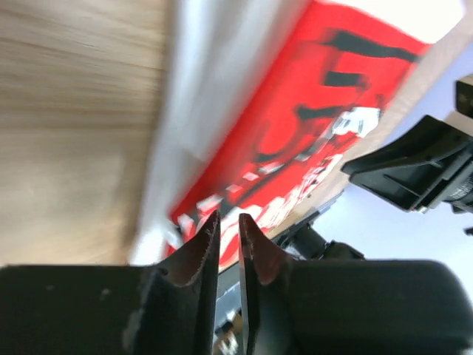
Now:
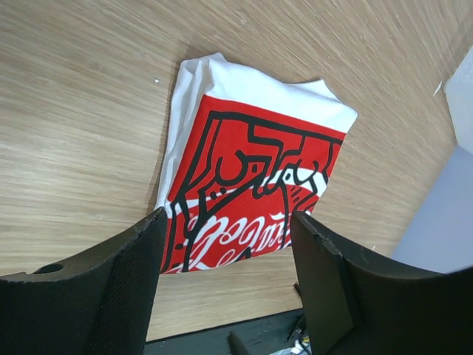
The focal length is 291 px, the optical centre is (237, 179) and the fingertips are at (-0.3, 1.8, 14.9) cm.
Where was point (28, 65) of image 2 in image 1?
out of view
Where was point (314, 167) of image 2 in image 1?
[376, 103]
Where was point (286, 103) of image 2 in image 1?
out of view
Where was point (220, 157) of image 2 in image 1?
[266, 123]
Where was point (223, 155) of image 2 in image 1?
[273, 119]
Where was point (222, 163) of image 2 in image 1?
[267, 132]
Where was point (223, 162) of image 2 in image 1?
[271, 129]
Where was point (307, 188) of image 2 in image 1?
[353, 131]
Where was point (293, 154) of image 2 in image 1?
[363, 91]
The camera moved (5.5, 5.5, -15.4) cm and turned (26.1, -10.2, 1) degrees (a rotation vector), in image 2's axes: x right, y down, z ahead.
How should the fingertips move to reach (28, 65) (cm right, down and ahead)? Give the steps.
Match in image 1: out of view, so can't triangulate
Depth ≈ 18.4 cm
Right of the camera ≈ -13.4 cm
Down from the camera ≈ -7.3 cm
From the fingertips = (right, down, depth) - fingertips = (-13.4, -7.3, 18.4) - (-0.3, 1.8, 14.9) = (-13.1, -9.1, 3.5) cm
Would closing now pinch that exact spot? no
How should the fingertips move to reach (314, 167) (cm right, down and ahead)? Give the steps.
Match in image 1: (376, 103)
Lens distortion: small
Without the rotation = (376, 103) rotated by (-26.1, 10.2, -1) degrees = (443, 234)
Disparity in x = 443 - 314 = 129 px
Pixels from centre = 443 - 237 = 206 px
Depth = (focal length * move right - pixels from centre * move ahead) / disparity = (291 * 5.5 - 206 * (-15.4)) / 129 = (1600.5 - (-3172.4)) / 129 = 4772.9 / 129 = 37.0 cm
Right of the camera = (x - centre x) * depth / focal length = (314 - 237) * 37.0 / 291 = 9.8 cm
Down from the camera = (y - centre y) * depth / focal length = (167 - 179) * 37.0 / 291 = -1.5 cm
From the fingertips = (right, down, depth) - fingertips = (9.8, -1.5, 37.0) - (-0.3, 1.8, 14.9) = (10.1, -3.3, 22.1) cm
Would closing now pinch that exact spot? no
